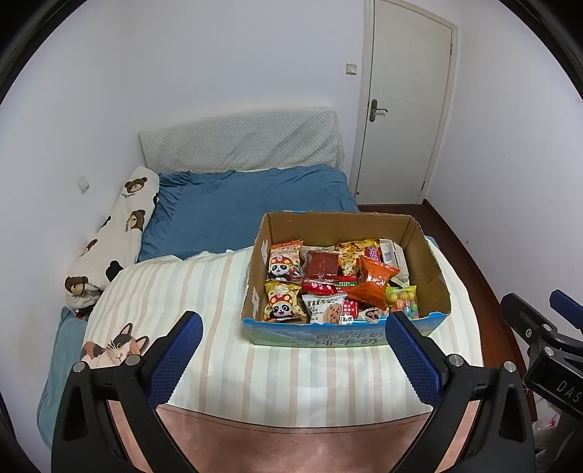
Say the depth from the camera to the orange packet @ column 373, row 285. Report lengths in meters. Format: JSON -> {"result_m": 0.373}
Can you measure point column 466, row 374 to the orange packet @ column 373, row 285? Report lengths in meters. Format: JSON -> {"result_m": 0.322}
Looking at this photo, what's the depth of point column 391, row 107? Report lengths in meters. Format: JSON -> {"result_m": 1.405}
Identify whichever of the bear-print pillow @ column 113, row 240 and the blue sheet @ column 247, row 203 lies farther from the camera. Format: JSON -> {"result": "blue sheet"}
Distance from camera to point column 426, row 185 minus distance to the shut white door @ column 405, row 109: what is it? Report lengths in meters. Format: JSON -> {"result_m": 0.552}
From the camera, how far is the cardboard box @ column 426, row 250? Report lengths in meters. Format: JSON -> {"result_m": 0.398}
